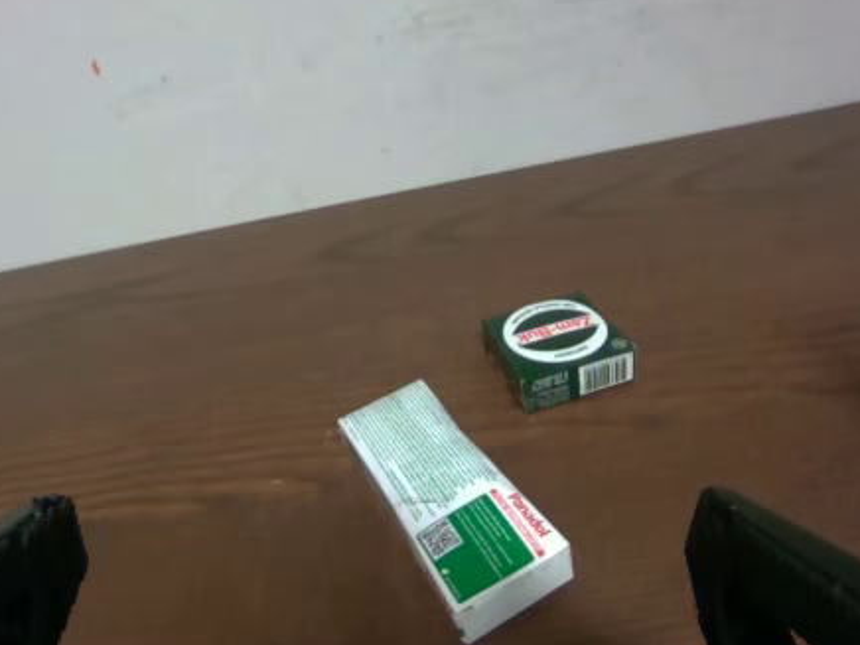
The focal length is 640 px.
1. Measure the gap from the fingertips to the green Zam-Buk box at column 559, row 348. Report lengths in centimeters.
26.4
